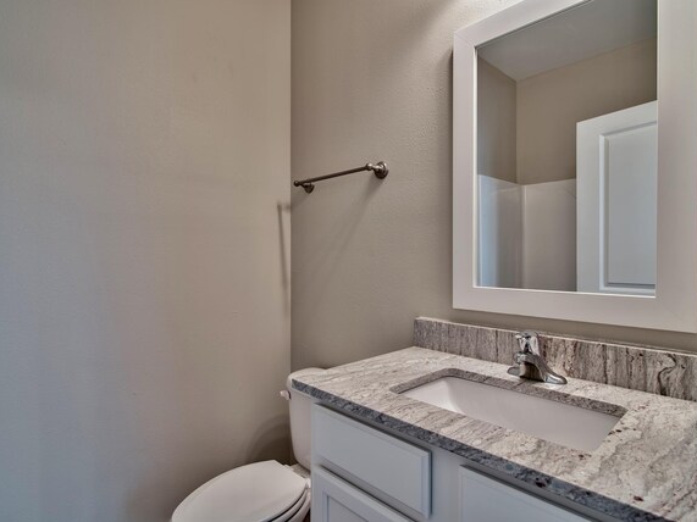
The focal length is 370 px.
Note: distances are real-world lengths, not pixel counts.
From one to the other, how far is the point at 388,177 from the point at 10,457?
4.77 feet

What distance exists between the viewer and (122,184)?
1.28 metres

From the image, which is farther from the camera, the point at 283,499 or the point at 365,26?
the point at 365,26

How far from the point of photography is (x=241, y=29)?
5.08 feet

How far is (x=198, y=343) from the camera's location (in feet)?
4.76

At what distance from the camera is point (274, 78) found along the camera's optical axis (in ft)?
5.49

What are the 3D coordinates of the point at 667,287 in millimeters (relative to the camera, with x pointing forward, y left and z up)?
(771, -662, -54)

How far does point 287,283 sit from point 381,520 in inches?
45.7

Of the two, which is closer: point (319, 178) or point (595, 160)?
point (595, 160)

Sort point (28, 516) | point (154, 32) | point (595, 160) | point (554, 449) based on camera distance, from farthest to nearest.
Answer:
point (154, 32) → point (28, 516) → point (595, 160) → point (554, 449)

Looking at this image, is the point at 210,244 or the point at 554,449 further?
the point at 210,244

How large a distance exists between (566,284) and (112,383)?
4.69ft

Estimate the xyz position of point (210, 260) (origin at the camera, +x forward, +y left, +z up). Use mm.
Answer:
(1478, 545, 3)

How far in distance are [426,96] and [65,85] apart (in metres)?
1.14

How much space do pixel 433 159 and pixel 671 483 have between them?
3.13 feet

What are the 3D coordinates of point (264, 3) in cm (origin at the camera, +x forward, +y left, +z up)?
(163, 37, 113)

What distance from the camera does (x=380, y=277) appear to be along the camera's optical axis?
1.36m

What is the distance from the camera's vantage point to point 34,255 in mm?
1134

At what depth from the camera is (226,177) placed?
5.01 feet

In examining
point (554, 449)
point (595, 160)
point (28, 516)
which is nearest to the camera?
point (554, 449)

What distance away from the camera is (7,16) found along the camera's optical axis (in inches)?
42.7

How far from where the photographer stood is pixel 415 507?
65cm

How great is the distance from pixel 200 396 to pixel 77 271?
0.63 meters
